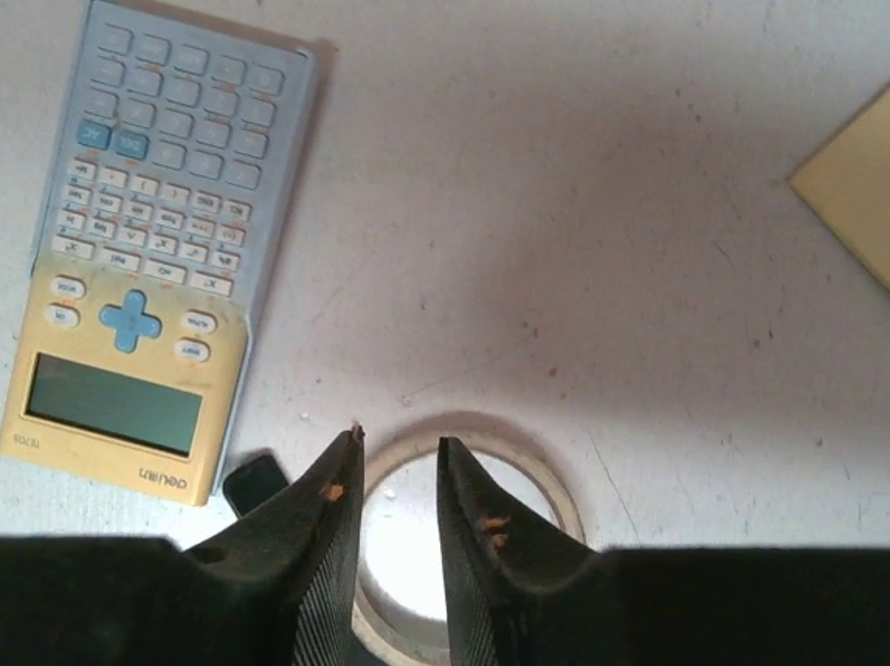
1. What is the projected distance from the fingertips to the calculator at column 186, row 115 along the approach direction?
Approximately 11.4 cm.
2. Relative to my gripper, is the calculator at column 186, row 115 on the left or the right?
Left.
